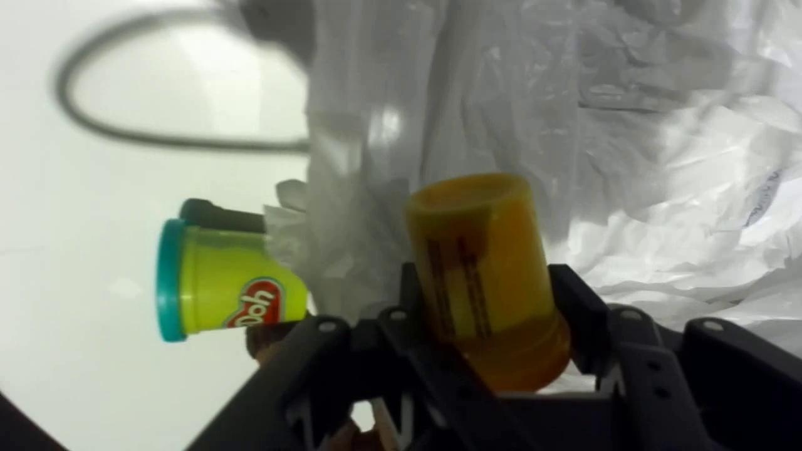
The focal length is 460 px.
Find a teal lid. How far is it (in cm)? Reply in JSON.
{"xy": [168, 265], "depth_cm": 16.9}
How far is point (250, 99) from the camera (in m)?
0.185
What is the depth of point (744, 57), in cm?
18.9
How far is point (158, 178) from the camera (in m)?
0.198
